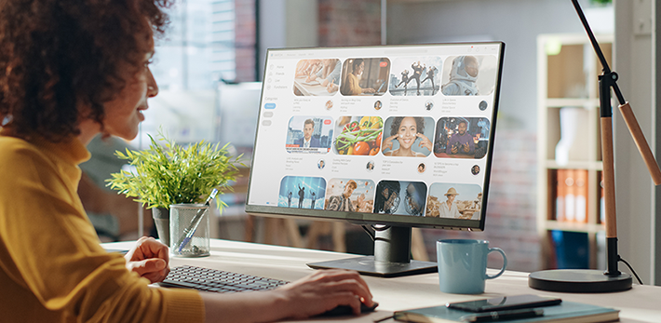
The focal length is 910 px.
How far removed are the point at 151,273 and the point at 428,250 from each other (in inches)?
134

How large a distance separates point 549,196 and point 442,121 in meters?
2.71

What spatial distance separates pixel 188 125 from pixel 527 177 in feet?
5.48

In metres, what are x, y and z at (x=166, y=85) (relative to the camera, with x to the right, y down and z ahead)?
(-1.03, -0.48, 5.74)

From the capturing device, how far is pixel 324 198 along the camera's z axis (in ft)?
5.84

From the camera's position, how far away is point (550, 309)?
1.27 m

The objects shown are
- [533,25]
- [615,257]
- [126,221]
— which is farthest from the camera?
[126,221]

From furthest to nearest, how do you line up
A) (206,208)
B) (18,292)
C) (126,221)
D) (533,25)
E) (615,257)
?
(126,221), (533,25), (206,208), (615,257), (18,292)

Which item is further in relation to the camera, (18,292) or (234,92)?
(234,92)

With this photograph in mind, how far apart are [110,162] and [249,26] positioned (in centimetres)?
163

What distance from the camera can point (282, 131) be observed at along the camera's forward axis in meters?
1.86

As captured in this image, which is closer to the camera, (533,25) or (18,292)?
(18,292)

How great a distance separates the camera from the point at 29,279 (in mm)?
1113

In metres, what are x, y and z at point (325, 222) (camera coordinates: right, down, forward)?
(-0.03, 0.34, 5.02)

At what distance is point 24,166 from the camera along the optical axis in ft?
3.74

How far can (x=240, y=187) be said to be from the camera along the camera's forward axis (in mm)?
4398

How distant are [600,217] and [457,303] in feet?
9.27

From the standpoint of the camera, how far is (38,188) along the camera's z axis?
1.12 m

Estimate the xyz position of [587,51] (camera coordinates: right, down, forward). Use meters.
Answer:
(1.10, -0.47, 3.89)

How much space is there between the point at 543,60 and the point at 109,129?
3.01 metres

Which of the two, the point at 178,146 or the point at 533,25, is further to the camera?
the point at 533,25

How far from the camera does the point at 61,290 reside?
110 cm

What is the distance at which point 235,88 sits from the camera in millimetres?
4619
